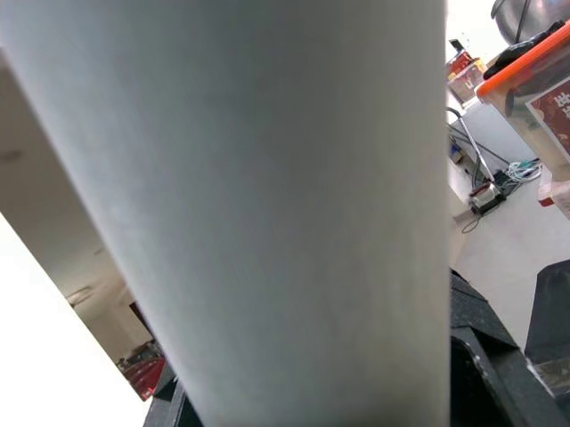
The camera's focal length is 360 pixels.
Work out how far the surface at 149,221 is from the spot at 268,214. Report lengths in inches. 0.7 inches.
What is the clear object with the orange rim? Container
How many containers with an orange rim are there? There is one container with an orange rim.
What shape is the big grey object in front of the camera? It looks like a cylinder that tapers towards the bottom of the photo.
